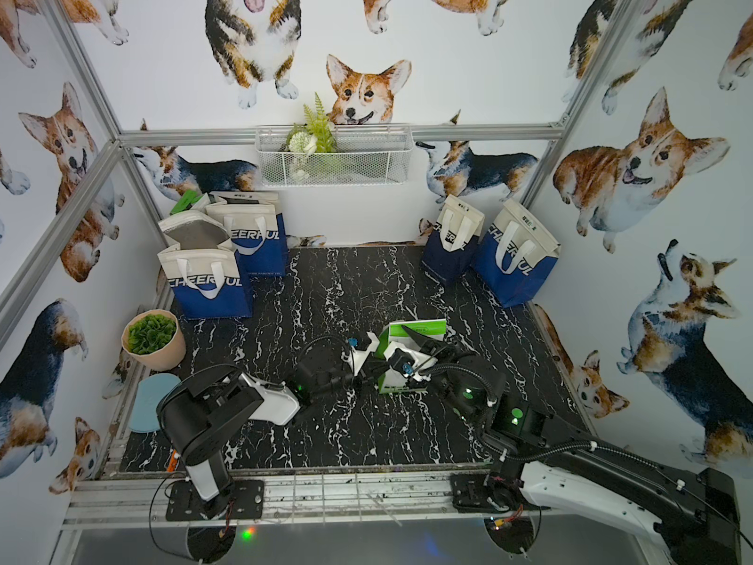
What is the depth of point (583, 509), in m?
0.562
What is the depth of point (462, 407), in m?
0.579
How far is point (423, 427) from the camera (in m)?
0.852
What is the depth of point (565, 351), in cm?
99.9
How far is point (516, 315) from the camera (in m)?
1.055
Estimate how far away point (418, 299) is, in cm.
109.6
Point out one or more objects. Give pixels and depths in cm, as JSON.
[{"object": "aluminium front rail", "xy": [407, 491], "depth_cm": 76.8}]
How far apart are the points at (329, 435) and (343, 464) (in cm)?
7.2
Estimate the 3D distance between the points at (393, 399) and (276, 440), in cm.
30.6
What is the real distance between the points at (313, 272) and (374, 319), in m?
0.266
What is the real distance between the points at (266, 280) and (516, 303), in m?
0.784
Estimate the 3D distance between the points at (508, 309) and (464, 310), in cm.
13.2
